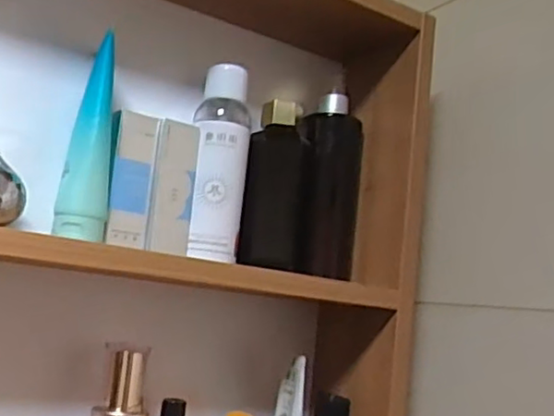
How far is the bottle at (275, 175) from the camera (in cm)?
54.0
